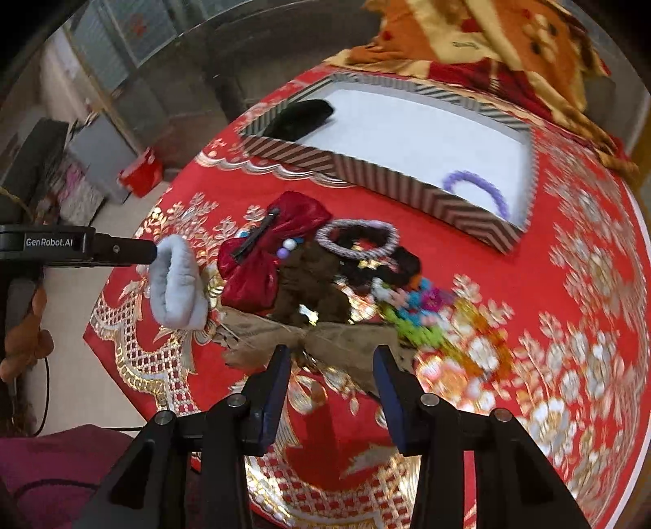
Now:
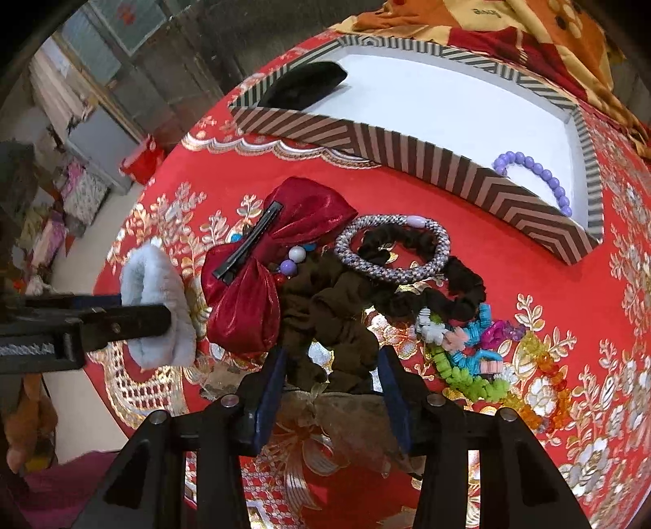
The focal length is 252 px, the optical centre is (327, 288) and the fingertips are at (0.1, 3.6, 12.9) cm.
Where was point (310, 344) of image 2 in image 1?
[298, 305]
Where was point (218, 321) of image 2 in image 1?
[230, 290]
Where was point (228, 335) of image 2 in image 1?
[238, 297]
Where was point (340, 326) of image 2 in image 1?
[322, 288]
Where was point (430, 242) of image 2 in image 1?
[384, 236]
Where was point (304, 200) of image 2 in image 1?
[296, 207]
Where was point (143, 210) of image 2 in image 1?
[160, 213]
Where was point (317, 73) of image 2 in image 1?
[309, 109]
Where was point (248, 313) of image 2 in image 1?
[254, 281]
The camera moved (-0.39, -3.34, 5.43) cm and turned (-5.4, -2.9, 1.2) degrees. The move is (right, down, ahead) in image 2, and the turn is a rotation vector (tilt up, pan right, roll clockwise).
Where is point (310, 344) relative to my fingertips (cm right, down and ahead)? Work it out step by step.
Match in image 1: (298, 305)
Lens distortion: small
With the camera's turn undone = (298, 305) rotated by (5.4, 2.9, -1.2) degrees = (311, 282)
Parallax in y = 282 - 344 = -62 px
Pixels from centre = 282 - 288 = -6 px
Depth = (focal length * move down - pixels from centre * move ahead) / parallax = (252 * (-3.34) - (-6) * 5.43) / (-62) = (-841.68 - (-32.58)) / (-62) = -809.1 / (-62) = 13.1 cm
Right of the camera = (x - centre x) * depth / focal length = (310 - 327) * 13.1 / 252 = -0.9 cm
Down from the camera = (y - centre y) * depth / focal length = (344 - 288) * 13.1 / 252 = 2.9 cm
Offset = (right, down, depth) - fingertips = (-0.9, 2.9, 13.1) - (0.1, 3.6, 12.9) = (-1.0, -0.7, 0.2) cm
Between the fingers? yes
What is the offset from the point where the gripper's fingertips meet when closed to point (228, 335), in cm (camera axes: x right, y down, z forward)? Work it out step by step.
Match in image 1: (238, 297)
Lens distortion: small
With the camera's turn undone = (238, 297) rotated by (5.4, 2.9, -1.2) degrees = (252, 275)
Parallax in y = 275 - 335 = -60 px
Pixels from centre = 275 - 288 = -13 px
Depth = (focal length * move down - pixels from centre * move ahead) / parallax = (252 * (-3.34) - (-13) * 5.43) / (-60) = (-841.68 - (-70.59)) / (-60) = -771.09 / (-60) = 12.9 cm
Right of the camera: about -5.4 cm
Down from the camera: about 2.6 cm
Offset = (right, down, depth) - fingertips = (-5.4, 2.6, 12.9) - (0.1, 3.6, 12.9) = (-5.5, -1.0, 0.0) cm
Between the fingers? no
